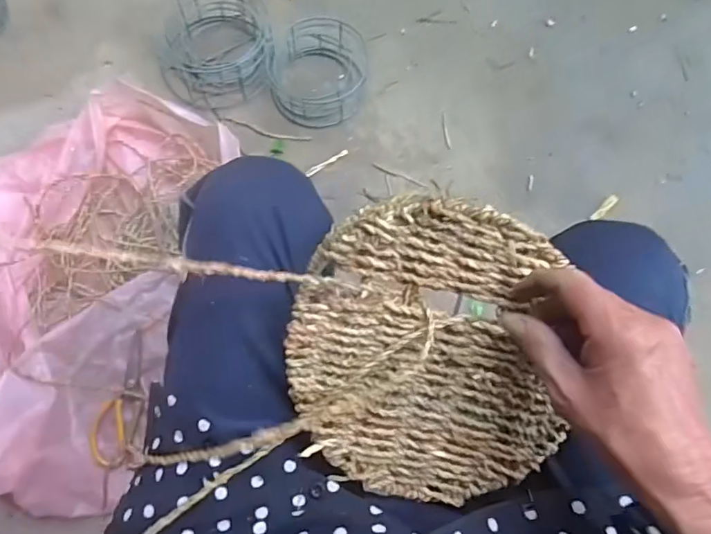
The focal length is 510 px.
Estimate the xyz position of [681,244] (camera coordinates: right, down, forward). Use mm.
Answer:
(544, -38, 930)

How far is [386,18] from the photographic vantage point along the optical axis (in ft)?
3.483

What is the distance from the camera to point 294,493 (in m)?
0.366

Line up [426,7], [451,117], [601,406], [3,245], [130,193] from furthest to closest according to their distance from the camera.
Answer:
[426,7]
[451,117]
[130,193]
[3,245]
[601,406]

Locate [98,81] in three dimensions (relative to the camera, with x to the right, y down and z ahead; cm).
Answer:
(-49.4, -35.7, 93.9)

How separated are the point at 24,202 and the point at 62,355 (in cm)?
27.1

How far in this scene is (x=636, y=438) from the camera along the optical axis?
0.280 metres

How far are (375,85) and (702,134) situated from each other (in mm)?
577

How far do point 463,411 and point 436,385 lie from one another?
2.7 centimetres

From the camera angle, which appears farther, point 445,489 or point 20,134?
point 20,134

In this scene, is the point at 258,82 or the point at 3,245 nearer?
the point at 3,245

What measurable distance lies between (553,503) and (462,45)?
0.835m

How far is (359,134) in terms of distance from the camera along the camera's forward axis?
0.956 metres

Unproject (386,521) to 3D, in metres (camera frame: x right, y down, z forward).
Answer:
(0.019, 0.167, 0.345)

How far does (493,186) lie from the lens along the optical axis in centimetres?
92.9

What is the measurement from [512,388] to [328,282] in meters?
0.152

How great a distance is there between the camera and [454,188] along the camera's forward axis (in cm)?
92.1

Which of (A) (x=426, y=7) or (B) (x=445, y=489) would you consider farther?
(A) (x=426, y=7)

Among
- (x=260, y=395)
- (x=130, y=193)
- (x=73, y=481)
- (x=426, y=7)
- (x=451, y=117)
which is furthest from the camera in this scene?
(x=426, y=7)

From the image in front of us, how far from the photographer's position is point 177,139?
0.876 meters

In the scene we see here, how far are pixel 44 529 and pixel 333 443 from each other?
586 mm

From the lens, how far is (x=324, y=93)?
924 millimetres

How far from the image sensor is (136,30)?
964 mm
